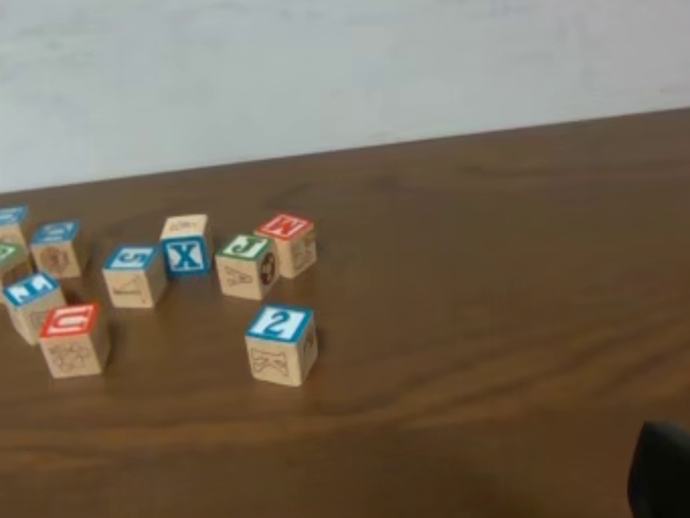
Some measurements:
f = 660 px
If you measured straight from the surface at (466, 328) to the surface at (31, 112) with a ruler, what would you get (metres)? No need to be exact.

0.43 m.

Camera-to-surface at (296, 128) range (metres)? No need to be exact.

0.60 m.

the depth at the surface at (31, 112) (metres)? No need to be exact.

0.56 m.

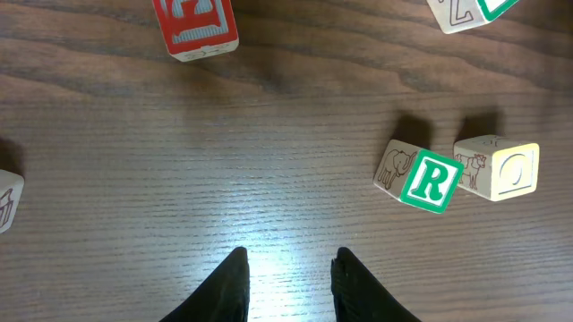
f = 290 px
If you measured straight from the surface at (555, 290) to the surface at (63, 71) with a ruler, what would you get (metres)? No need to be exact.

0.37 m.

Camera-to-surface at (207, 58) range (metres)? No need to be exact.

0.15 m.

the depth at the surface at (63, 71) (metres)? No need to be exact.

0.14 m.

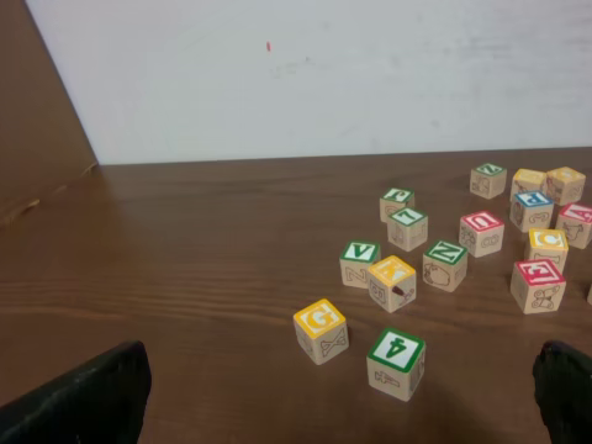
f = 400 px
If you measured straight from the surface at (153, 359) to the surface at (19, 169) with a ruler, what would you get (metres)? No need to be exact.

0.44 m.

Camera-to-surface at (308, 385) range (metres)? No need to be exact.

0.28 m.

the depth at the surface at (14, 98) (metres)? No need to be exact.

0.61 m.

